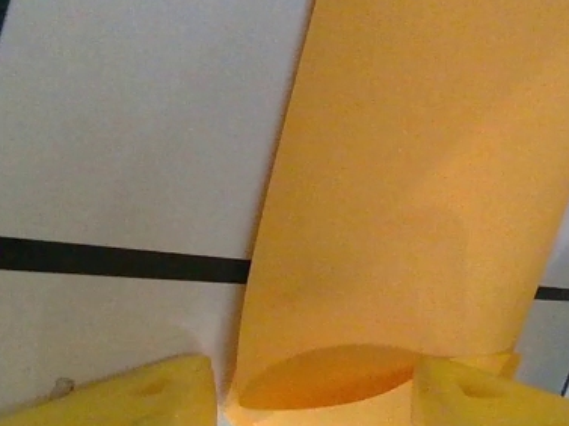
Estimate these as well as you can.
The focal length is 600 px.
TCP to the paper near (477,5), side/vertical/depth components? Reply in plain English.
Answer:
3.2 cm to the right, 5.0 cm up and 4.7 cm forward, gripper frame.
